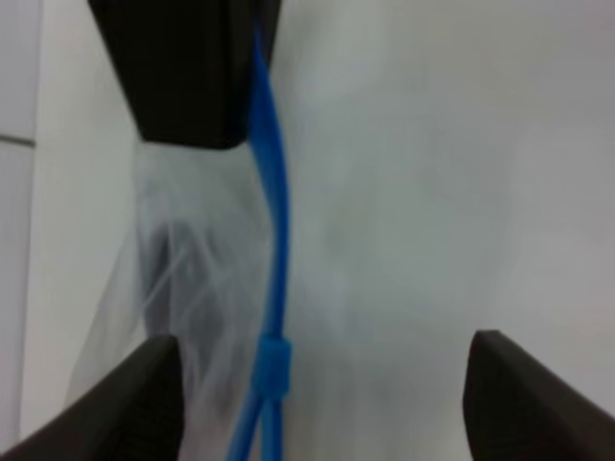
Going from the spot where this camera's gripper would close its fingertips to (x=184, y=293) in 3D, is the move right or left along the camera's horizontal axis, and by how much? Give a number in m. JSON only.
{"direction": "left", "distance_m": 0.061}

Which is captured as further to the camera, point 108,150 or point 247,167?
point 108,150

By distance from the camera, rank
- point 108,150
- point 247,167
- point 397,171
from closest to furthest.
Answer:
1. point 397,171
2. point 247,167
3. point 108,150

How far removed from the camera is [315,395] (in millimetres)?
208

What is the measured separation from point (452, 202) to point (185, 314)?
139 mm

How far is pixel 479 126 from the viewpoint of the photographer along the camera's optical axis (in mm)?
168

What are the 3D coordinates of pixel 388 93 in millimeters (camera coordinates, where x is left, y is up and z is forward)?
(-24, 45, 187)

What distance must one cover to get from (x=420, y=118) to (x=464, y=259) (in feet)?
0.149

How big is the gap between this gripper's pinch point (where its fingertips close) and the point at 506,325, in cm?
6.4

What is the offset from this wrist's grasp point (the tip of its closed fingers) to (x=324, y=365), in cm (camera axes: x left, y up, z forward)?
(-0.1, -1.6, 8.1)

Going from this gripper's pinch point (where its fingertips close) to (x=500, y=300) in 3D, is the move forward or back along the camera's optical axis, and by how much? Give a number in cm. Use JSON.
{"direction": "forward", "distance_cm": 4.1}

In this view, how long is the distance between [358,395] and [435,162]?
81mm

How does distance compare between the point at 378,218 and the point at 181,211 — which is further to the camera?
the point at 181,211

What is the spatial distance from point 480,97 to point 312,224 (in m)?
0.072

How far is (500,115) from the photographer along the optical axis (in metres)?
0.164

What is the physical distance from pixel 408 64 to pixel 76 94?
0.690 feet

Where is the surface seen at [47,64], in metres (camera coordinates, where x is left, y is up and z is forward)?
(0.153, 0.098, 0.340)

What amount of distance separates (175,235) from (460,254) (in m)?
0.142

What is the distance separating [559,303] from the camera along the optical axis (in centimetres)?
15.4

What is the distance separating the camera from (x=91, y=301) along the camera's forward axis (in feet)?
1.027

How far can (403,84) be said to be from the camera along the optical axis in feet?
0.604

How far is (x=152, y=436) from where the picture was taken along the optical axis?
0.335 ft

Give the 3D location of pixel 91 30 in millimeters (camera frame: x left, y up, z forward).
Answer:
(115, 107, 307)

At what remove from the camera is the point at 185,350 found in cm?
26.0

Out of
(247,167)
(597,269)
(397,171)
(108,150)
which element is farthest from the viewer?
(108,150)

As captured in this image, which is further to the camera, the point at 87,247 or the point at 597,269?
the point at 87,247

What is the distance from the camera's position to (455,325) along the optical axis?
173 millimetres
